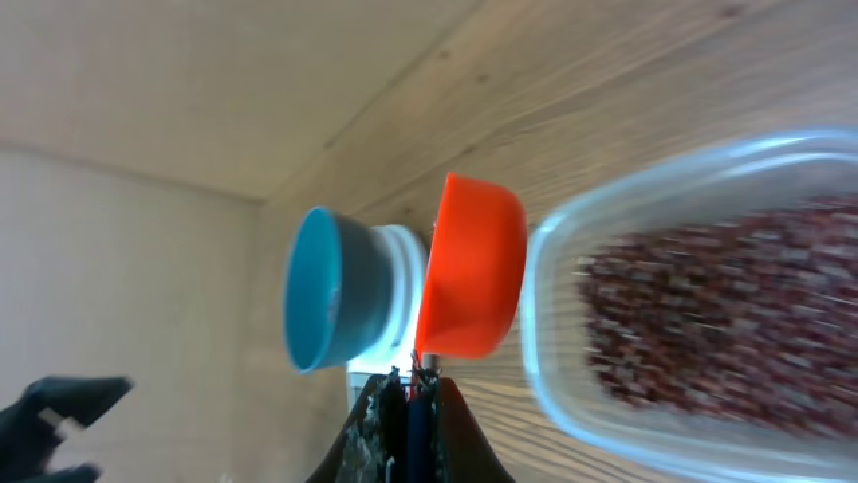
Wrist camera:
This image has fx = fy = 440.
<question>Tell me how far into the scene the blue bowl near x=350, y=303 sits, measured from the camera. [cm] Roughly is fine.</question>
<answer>Somewhere near 38 centimetres.</answer>
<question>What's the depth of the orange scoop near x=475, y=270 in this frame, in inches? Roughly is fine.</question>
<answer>That's 5 inches.</answer>
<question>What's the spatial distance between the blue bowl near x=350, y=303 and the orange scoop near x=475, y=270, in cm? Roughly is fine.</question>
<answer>I get 27 centimetres.</answer>
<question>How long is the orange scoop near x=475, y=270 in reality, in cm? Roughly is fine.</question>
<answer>About 6 centimetres, I think.</answer>
